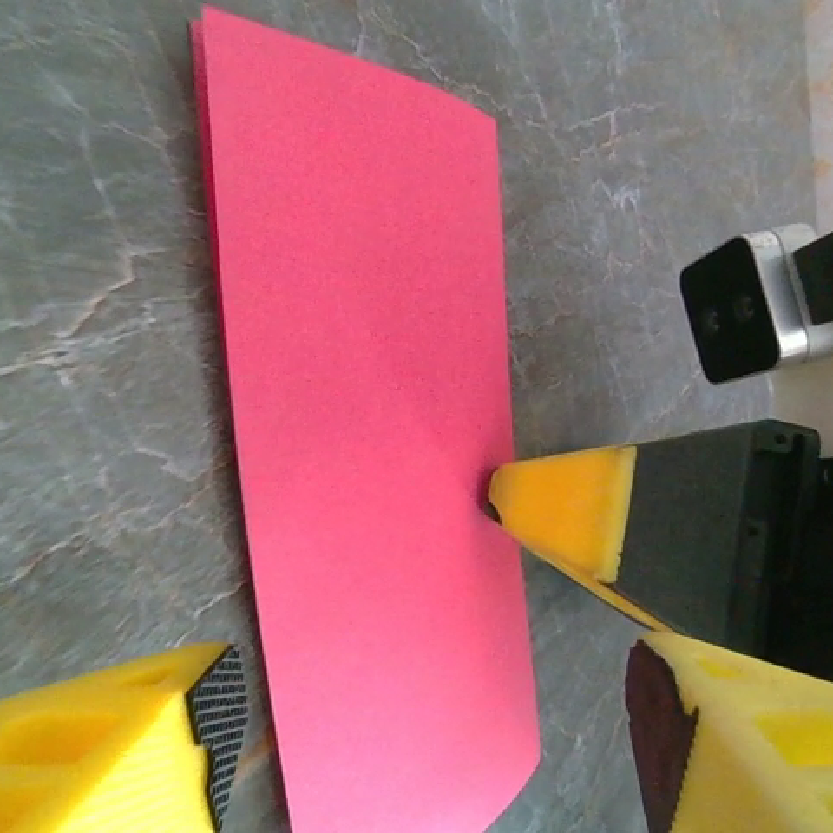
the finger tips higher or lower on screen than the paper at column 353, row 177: lower
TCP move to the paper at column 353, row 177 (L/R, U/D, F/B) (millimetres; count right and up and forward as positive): -18, 54, 94
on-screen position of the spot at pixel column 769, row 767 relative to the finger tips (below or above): below
